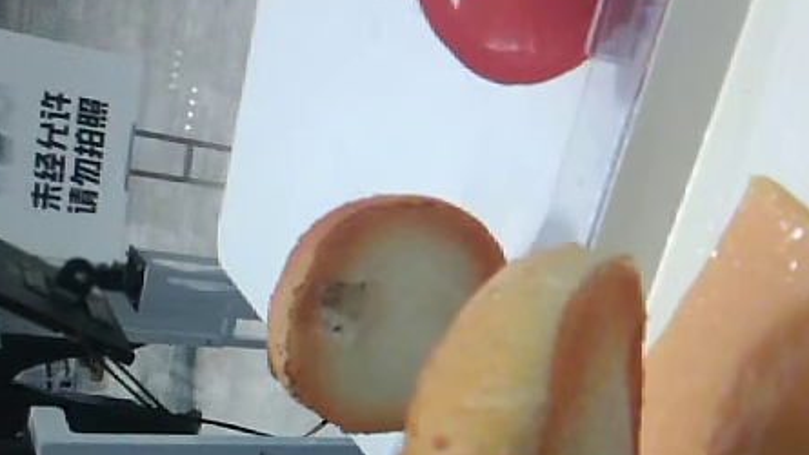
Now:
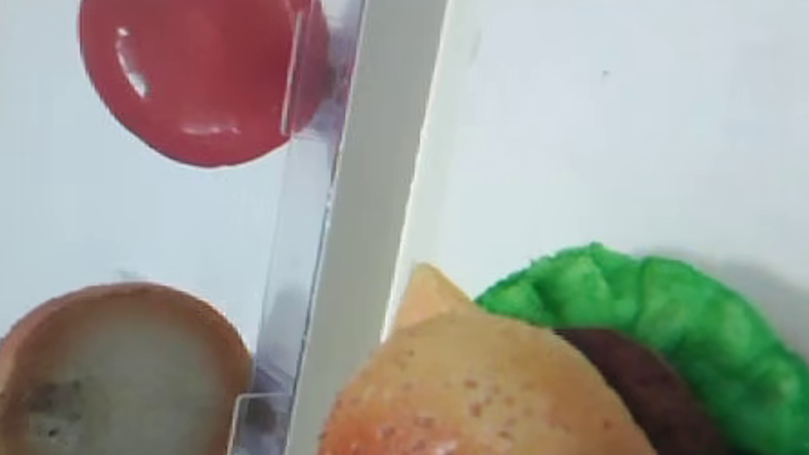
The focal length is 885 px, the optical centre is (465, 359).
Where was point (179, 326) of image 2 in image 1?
[454, 241]
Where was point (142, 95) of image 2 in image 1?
[456, 6]
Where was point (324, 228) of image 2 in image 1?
[619, 149]
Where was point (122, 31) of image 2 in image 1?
out of view
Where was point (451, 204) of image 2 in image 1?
[760, 131]
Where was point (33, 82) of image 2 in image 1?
[304, 11]
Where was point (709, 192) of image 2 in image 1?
out of view
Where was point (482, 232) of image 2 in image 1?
[794, 160]
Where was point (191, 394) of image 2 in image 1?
[456, 308]
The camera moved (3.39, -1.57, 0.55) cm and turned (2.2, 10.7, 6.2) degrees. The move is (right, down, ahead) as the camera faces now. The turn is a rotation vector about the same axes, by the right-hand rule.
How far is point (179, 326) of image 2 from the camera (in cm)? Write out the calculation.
Match in image 1: (454, 241)
Lens distortion: small
Corrected for the turn = (454, 241) rotated by (-2.2, -10.7, -6.2) degrees = (276, 284)
Parallax in x = 276 − 179 = 97 px
Pixels from centre = 276 − 465 = -189 px
Depth = (focal length × move right − pixels from centre × move ahead) ÷ parallax = (885 × 3.39 − (-189) × 0.55) ÷ 97 = (3000.15 − (-103.95)) ÷ 97 = 3104.1 ÷ 97 = 32.0 cm
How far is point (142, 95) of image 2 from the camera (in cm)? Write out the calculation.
Match in image 1: (456, 6)
Lens distortion: small
Corrected for the turn = (456, 6) rotated by (-2.2, -10.7, -6.2) degrees = (253, 49)
Parallax in x = 253 − 142 = 111 px
Pixels from centre = 253 − 465 = -212 px
Depth = (focal length × move right − pixels from centre × move ahead) ÷ parallax = (885 × 3.39 − (-212) × 0.55) ÷ 111 = (3000.15 − (-116.6)) ÷ 111 = 3116.75 ÷ 111 = 28.1 cm
